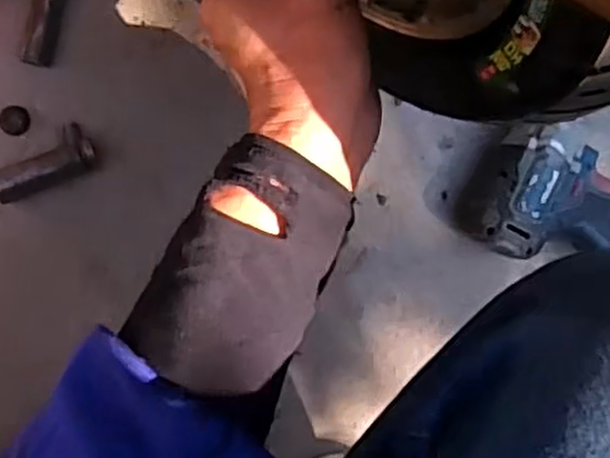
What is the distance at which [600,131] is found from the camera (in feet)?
2.17

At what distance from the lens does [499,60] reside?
0.38m

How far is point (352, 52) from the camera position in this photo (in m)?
0.34

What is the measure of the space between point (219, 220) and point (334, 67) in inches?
3.33

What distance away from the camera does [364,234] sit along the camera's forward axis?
62.1 centimetres

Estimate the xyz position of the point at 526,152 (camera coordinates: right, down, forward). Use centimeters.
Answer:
(16.7, -6.0, 59.0)

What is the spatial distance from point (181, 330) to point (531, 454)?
138mm

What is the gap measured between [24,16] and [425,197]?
1.139 feet

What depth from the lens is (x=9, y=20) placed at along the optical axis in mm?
549

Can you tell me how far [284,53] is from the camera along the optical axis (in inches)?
13.15

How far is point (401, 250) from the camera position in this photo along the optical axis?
24.80 inches

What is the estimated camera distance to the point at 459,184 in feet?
2.08

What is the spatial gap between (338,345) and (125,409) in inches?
13.80

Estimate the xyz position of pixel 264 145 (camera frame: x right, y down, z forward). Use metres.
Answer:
(-0.018, -0.036, 0.323)

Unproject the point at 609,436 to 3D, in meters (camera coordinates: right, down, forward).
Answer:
(0.101, 0.068, 0.268)

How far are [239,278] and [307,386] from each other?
32.2 centimetres

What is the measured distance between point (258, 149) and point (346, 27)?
0.226ft

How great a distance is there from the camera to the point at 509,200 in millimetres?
590
